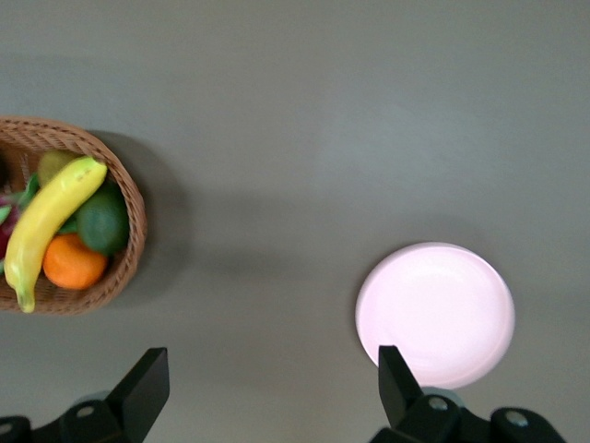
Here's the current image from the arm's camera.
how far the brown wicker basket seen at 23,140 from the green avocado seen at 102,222 It's about 6.3 inches.
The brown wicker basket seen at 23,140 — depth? The brown wicker basket seen at 23,140 sits about 17.7 inches away.
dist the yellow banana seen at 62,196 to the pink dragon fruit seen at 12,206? About 4.5 inches apart.
